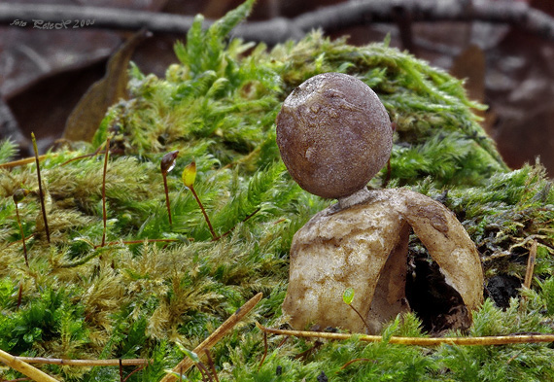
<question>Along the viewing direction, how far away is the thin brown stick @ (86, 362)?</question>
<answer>5 inches</answer>
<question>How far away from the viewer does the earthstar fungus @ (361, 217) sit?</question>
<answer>5 inches</answer>
